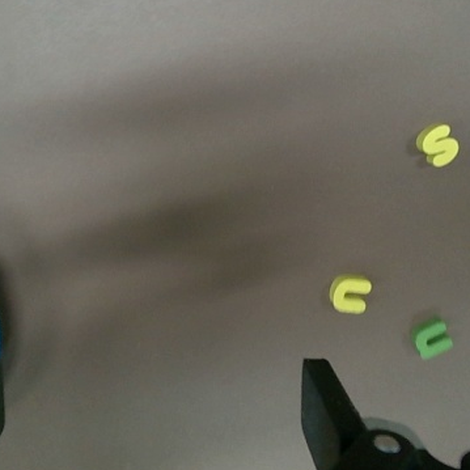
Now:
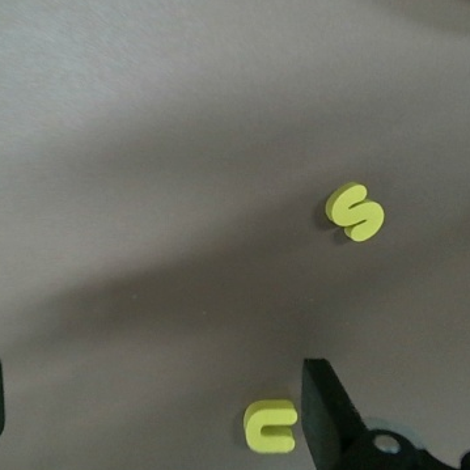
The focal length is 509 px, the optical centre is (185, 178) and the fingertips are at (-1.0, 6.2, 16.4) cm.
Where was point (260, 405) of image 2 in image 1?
[345, 277]
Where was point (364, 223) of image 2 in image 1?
[443, 153]
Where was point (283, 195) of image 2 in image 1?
[389, 126]
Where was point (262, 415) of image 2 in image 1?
[346, 284]
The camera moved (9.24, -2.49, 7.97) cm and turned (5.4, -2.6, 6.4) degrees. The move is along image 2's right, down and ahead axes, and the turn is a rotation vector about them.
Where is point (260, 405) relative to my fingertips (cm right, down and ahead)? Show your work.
In image 1: (345, 277)
Lens distortion: small
Corrected for the turn = (345, 277) rotated by (-5.4, 2.6, -6.4) degrees = (388, 309)
Parallax in x = 388 - 260 = 128 px
Pixels from centre = 388 - 185 = 203 px
Depth = (focal length * move right - pixels from centre * move ahead) / parallax = (509 * 9.24 - 203 * 7.97) / 128 = (4703.16 - 1617.91) / 128 = 3085.25 / 128 = 24.1 cm
Right of the camera = (x - centre x) * depth / focal length = (260 - 185) * 24.1 / 509 = 3.6 cm
Down from the camera = (y - centre y) * depth / focal length = (405 - 178) * 24.1 / 509 = 10.7 cm
From the fingertips = (right, down, depth) - fingertips = (3.6, 10.7, 24.1) - (-1.0, 6.2, 16.4) = (4.6, 4.5, 7.7) cm
Between the fingers? no
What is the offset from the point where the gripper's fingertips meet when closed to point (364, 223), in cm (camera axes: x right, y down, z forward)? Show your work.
In image 1: (443, 153)
Lens distortion: small
Corrected for the turn = (443, 153) rotated by (-5.4, 2.6, -6.4) degrees = (470, 170)
Parallax in x = 470 - 364 = 106 px
Pixels from centre = 470 - 185 = 285 px
Depth = (focal length * move right - pixels from centre * move ahead) / parallax = (509 * 9.24 - 285 * 7.97) / 106 = (4703.16 - 2271.45) / 106 = 2431.71 / 106 = 22.9 cm
Right of the camera = (x - centre x) * depth / focal length = (364 - 185) * 22.9 / 509 = 8.1 cm
Down from the camera = (y - centre y) * depth / focal length = (223 - 178) * 22.9 / 509 = 2.0 cm
From the fingertips = (right, down, depth) - fingertips = (8.1, 2.0, 22.9) - (-1.0, 6.2, 16.4) = (9.1, -4.2, 6.5) cm
Between the fingers? no
